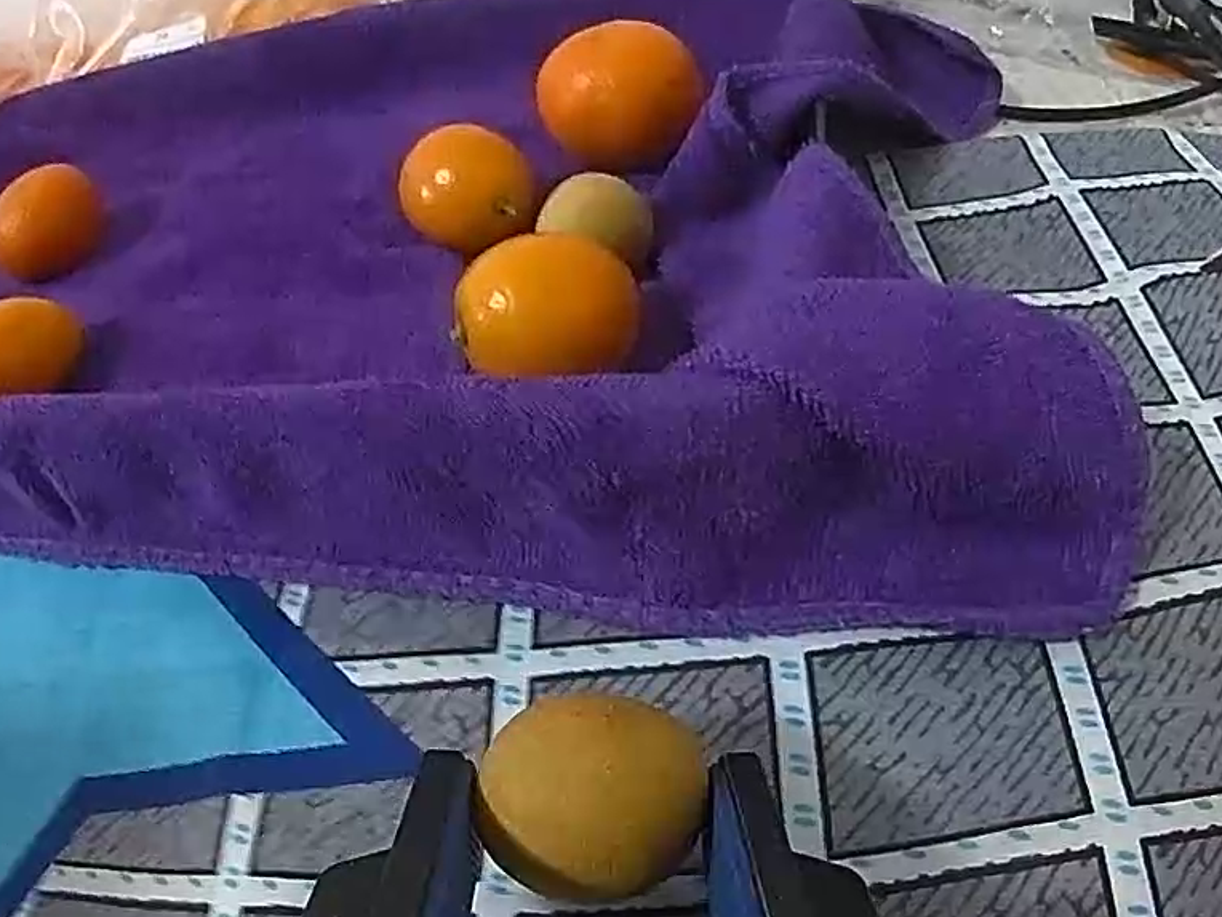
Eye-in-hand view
The dull yellow round fruit near (592,796) is roughly 2.6 cm across.
The camera sees the dull yellow round fruit near (592,796) at a depth of 10.8 cm.
